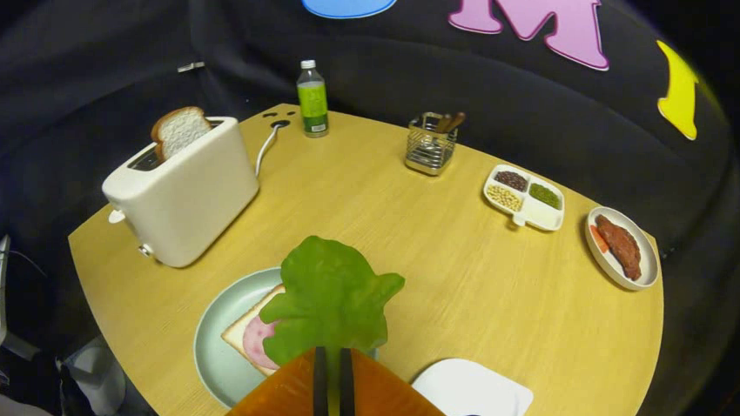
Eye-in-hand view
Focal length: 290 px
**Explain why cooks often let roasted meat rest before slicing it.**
Resting helps the meat keep its juices when it is cut.

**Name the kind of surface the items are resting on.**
A light wooden table

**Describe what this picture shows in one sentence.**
A gripper holds a green lettuce leaf over a plate with bread and ham, on a table with a toaster, a bottle, a wire basket and dishes of food.

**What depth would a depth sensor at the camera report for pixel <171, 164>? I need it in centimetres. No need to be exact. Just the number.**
28

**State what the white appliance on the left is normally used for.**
Toasting bread

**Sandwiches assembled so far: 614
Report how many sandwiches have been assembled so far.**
614 sandwiches

